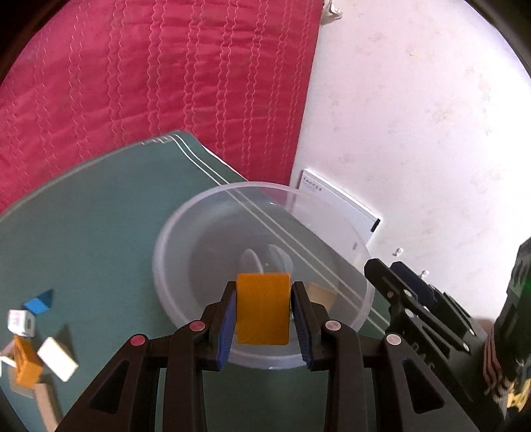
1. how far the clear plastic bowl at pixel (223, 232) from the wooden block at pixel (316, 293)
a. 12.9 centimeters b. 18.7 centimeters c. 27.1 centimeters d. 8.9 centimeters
a
